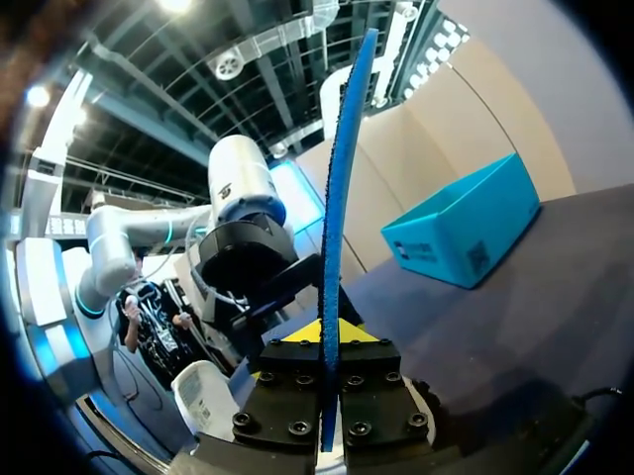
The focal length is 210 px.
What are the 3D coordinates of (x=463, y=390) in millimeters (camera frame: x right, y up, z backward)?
(130, -145, -136)

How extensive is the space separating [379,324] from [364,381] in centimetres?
35.8

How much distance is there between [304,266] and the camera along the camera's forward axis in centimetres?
19.0

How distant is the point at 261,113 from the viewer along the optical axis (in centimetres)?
471.0

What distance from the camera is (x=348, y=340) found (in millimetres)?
87

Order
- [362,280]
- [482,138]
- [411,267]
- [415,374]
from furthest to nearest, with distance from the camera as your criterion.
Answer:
[482,138], [362,280], [411,267], [415,374]

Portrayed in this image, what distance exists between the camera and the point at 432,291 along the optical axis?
375 mm

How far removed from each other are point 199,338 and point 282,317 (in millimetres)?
1252

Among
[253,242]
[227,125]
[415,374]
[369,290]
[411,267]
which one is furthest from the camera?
[227,125]

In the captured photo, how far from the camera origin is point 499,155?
1.391m

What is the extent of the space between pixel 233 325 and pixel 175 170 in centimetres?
632.0

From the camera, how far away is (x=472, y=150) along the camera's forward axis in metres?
1.614

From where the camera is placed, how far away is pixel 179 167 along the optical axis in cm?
436.2

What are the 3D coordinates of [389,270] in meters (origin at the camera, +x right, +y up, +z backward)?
(0.202, -0.095, -0.701)

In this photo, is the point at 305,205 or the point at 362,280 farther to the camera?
the point at 305,205

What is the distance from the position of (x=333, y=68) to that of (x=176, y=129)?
155.68 inches

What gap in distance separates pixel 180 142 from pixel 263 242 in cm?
531.3

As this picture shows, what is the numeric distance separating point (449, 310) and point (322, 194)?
1820 millimetres

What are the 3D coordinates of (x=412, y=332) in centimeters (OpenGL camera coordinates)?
(13.0, -14.4, -29.5)

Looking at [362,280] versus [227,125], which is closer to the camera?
[362,280]

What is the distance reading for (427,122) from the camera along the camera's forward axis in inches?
72.07

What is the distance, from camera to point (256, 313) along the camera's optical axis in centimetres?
20.1
